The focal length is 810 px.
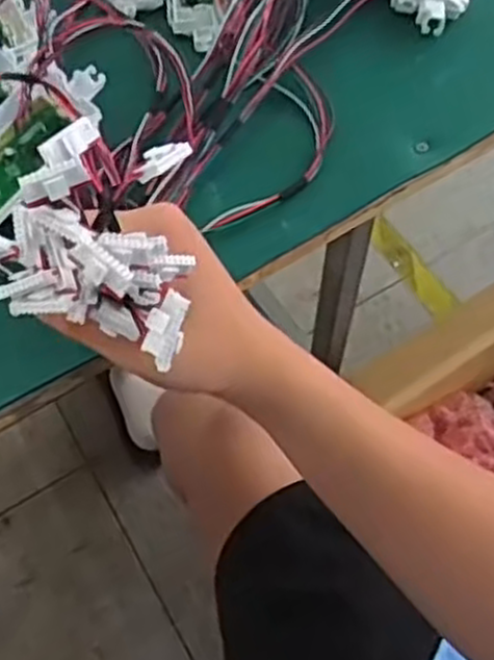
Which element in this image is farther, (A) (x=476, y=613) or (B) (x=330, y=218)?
(B) (x=330, y=218)

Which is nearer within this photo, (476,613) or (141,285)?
(141,285)

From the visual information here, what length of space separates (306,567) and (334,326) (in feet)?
1.078

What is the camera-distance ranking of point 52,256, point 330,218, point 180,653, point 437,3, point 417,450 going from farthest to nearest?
point 180,653 → point 437,3 → point 330,218 → point 417,450 → point 52,256

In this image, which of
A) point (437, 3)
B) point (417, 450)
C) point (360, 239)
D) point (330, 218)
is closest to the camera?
point (417, 450)

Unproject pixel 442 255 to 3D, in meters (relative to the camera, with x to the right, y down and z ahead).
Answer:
(0.304, -0.118, 1.293)

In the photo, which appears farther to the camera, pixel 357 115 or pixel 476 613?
pixel 357 115

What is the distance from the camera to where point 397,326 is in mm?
1196

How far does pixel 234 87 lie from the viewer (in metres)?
0.466

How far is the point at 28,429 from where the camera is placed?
109.6cm

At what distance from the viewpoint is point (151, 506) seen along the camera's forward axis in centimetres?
109.0

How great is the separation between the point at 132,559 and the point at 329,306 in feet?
1.471

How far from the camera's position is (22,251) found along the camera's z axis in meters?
0.303

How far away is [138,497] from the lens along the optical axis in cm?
109.6

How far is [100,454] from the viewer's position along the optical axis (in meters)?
1.113

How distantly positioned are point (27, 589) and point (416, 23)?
2.735ft

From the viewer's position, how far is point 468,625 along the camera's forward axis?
1.347ft

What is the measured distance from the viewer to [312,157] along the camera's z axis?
0.464m

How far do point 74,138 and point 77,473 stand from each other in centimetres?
86.0

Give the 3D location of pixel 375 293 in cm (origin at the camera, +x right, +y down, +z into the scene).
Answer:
(19.3, -5.8, 124.6)

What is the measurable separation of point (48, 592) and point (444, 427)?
20.99 inches

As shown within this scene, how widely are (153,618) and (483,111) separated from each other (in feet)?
2.552

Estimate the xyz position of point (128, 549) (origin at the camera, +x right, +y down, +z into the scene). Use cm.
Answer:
(-15.4, 27.9, 107.0)
